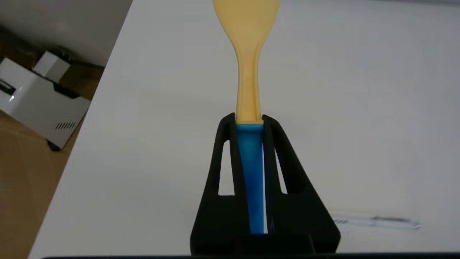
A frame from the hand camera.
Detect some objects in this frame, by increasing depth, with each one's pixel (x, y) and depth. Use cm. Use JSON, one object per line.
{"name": "clear plastic pen", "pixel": [377, 221], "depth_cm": 28.2}
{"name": "white metal machine", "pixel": [53, 111], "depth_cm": 129.1}

